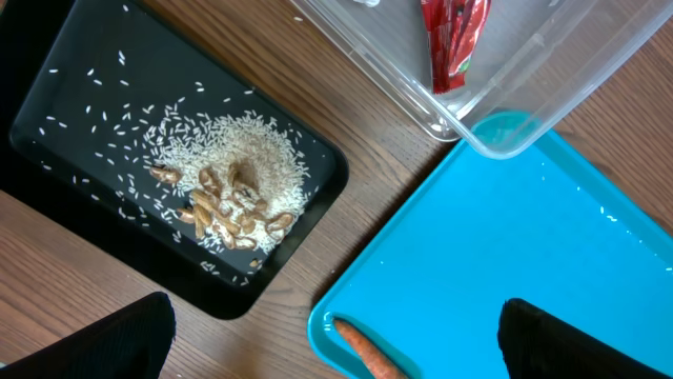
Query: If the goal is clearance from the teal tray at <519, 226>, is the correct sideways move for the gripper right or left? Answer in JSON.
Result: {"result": "left"}
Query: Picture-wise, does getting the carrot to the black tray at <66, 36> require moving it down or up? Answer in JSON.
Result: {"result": "up"}
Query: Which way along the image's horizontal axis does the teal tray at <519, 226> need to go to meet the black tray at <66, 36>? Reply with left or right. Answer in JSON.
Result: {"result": "left"}
